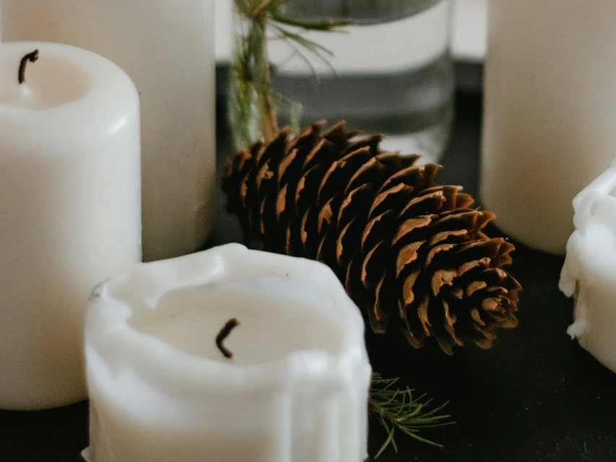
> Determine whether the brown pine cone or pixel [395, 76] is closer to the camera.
The brown pine cone.
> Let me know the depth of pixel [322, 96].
75.6 centimeters.
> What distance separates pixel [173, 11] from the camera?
68.2 centimeters.
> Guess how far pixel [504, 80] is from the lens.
72.1 centimeters.
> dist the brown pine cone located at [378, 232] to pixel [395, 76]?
11.0 centimeters.
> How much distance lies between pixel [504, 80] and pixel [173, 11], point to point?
11.2 centimeters.
